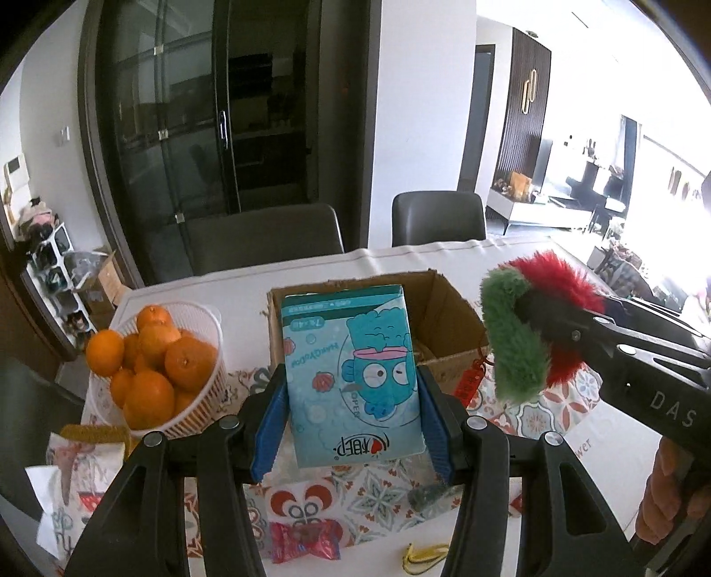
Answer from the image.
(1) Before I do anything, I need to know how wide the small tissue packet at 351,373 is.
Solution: Approx. 50 millimeters.
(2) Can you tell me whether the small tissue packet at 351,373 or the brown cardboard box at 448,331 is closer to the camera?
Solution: The small tissue packet.
